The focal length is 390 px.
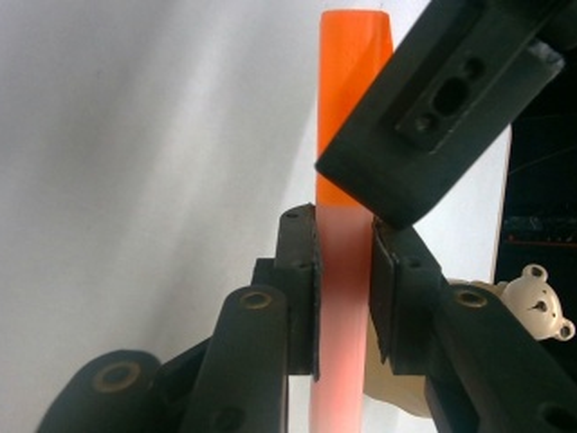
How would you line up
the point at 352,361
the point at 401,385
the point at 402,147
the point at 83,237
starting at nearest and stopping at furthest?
1. the point at 402,147
2. the point at 352,361
3. the point at 83,237
4. the point at 401,385

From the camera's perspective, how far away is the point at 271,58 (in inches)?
6.87

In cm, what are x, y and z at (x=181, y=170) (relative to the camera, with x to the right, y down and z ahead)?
(-3.8, -1.7, 14.2)

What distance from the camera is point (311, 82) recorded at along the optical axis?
0.196 metres

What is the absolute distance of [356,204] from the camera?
3.43 inches

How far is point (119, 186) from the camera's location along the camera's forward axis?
0.126m

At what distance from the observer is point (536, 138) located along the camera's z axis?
1.333 m

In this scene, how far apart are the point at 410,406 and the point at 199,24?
7.88 inches

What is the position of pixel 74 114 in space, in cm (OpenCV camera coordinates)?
(-6.2, -3.0, 11.6)

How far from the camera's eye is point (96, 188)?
12.1 cm

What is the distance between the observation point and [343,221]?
0.088 meters

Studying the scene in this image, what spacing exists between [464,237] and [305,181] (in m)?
0.251

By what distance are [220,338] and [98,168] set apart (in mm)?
84

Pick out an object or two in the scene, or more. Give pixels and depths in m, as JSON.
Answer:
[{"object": "small white bear", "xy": [536, 302], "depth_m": 0.165}]

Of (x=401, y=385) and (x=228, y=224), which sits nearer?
(x=228, y=224)

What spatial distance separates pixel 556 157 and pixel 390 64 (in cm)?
152.5

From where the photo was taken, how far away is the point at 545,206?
67.56 inches

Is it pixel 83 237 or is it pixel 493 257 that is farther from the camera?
pixel 493 257
